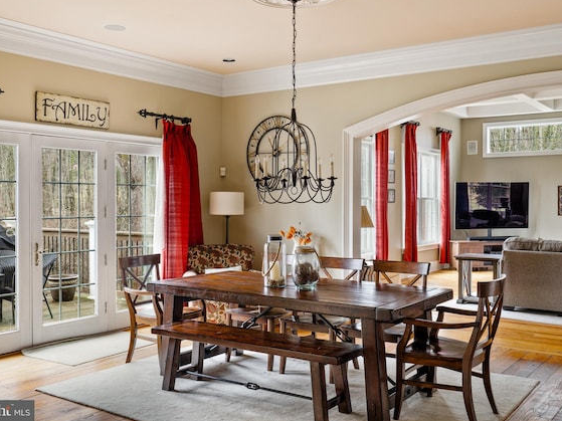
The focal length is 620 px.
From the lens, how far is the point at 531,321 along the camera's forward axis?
6699mm

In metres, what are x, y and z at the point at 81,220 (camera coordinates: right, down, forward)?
(-1.87, 0.09, 5.86)

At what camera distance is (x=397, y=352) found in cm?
370

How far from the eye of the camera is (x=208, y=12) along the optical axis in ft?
15.6

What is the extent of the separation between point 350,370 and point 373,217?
4.80 meters

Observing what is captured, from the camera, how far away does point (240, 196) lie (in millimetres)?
6922

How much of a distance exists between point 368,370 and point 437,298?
71cm

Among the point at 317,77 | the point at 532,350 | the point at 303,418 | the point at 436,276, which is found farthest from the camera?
the point at 436,276

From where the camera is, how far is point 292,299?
3.76 m

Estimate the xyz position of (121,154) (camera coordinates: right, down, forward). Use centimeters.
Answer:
(-158, -56, 618)

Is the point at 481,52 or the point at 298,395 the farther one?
the point at 481,52

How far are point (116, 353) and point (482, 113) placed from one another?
8440 mm

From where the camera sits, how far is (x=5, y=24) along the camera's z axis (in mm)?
4976

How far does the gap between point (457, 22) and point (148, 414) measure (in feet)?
12.3

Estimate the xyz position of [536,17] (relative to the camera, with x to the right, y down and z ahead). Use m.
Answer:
(2.00, -1.51, 4.85)

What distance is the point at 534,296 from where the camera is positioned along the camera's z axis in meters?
7.09

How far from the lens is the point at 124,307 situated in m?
6.31

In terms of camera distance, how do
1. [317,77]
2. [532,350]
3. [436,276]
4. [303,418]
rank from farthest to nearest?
[436,276], [317,77], [532,350], [303,418]

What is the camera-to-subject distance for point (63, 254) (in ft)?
18.7

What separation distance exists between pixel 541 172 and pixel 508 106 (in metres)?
1.32

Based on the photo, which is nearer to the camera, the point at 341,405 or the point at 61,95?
the point at 341,405

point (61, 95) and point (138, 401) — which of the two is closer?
point (138, 401)

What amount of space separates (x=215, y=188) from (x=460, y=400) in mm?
4024
